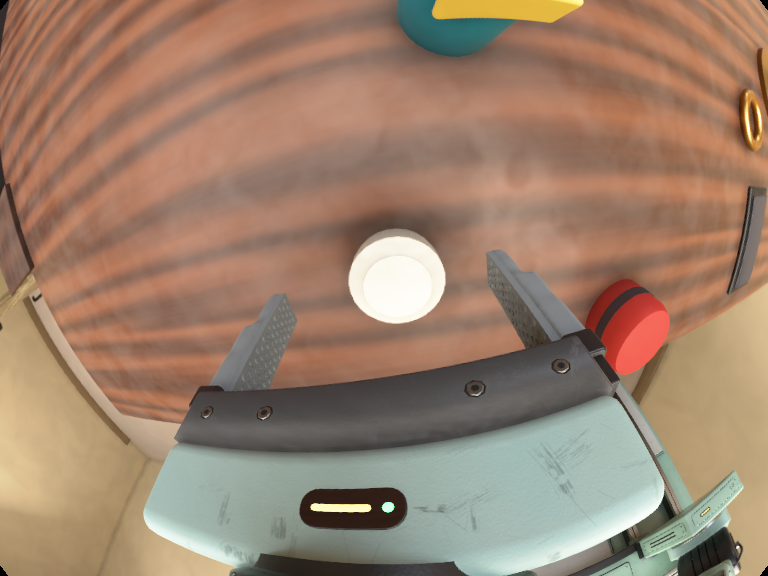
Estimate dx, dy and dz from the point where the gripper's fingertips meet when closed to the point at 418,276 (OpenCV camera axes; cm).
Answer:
(1.9, -0.7, 0.8)

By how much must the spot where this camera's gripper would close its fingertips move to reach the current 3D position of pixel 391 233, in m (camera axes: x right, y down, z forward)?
(0.003, -0.032, 0.010)

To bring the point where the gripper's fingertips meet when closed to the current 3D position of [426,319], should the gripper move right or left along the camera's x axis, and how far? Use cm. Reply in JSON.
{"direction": "right", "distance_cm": 3.0}

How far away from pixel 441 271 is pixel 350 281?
5.4cm

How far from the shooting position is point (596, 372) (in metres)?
0.049

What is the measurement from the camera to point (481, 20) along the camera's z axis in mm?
73

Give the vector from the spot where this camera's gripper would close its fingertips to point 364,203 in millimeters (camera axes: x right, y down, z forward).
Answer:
(-13, -51, 14)

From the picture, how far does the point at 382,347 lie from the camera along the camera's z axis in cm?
21.9

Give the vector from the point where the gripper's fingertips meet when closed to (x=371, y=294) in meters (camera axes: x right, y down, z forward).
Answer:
(-0.008, 0.004, 0.014)

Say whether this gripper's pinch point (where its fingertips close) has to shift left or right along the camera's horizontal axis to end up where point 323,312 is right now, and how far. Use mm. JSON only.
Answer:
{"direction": "left", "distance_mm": 45}

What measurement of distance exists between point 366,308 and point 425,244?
0.053 m

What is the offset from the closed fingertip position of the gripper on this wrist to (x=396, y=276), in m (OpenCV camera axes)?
(0.006, -0.007, 0.009)

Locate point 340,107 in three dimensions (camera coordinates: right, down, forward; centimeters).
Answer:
(-2.5, -10.3, 13.9)

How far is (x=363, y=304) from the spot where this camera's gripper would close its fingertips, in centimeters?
2.8

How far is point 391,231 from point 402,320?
0.057 meters

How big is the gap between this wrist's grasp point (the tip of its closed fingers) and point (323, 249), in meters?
0.055

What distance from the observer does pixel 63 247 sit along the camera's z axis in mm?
173

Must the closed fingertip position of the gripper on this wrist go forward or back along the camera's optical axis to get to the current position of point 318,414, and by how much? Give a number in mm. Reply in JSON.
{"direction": "back", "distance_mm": 93}

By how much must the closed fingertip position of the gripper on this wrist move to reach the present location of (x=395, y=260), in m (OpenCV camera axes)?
(0.005, -0.015, 0.004)

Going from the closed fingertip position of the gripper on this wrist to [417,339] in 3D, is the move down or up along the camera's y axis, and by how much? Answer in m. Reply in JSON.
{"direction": "down", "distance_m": 0.039}
